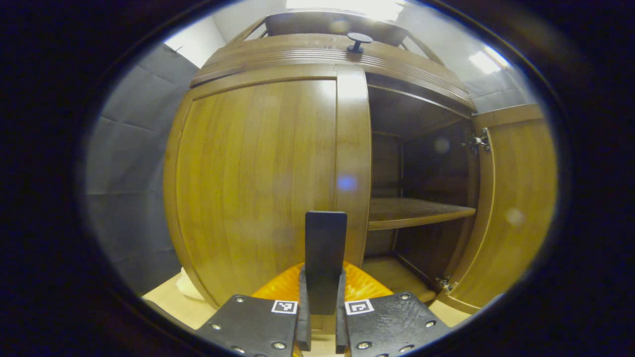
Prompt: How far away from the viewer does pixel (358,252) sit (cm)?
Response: 14.7 cm

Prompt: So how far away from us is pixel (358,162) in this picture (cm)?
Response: 15.9 cm

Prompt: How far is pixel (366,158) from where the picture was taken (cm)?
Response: 15.9 cm

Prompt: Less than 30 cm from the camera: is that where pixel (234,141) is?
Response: Yes

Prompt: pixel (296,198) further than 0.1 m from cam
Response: Yes

